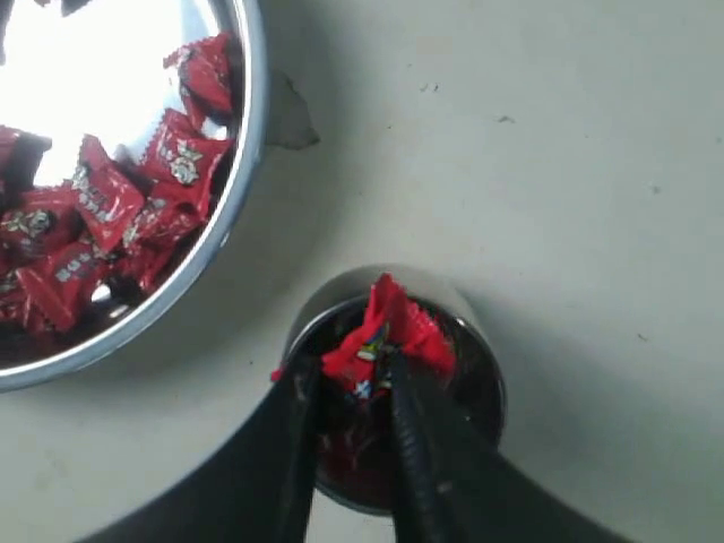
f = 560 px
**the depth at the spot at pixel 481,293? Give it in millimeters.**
That's 231mm.

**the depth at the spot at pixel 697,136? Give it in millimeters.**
That's 226mm.

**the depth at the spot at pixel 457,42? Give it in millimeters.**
That's 228mm.

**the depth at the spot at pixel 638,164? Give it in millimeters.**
That's 227mm.

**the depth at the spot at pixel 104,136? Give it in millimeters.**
That's 228mm.

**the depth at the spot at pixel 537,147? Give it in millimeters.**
That's 228mm.

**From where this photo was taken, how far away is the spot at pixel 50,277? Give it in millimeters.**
The spot at pixel 50,277 sits about 206mm away.

